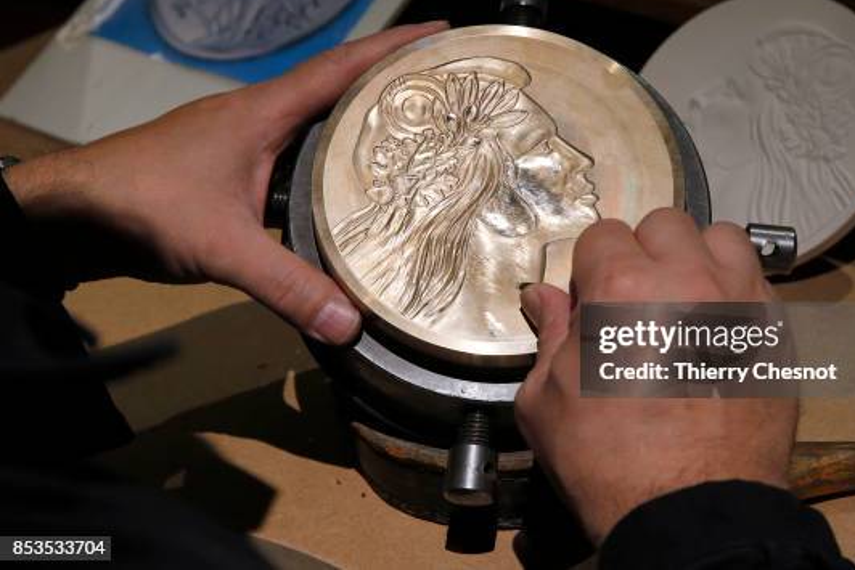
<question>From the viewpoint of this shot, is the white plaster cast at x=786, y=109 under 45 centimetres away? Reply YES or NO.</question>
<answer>NO</answer>
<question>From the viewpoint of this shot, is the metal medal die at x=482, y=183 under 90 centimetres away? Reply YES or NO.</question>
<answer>YES</answer>
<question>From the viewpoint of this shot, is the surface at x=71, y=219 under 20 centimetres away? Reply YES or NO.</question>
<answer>NO</answer>
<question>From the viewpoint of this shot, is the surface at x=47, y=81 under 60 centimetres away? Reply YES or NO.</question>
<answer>NO</answer>
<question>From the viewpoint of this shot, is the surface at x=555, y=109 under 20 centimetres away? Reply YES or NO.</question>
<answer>NO</answer>
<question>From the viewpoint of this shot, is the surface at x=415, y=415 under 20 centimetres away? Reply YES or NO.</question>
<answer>NO</answer>
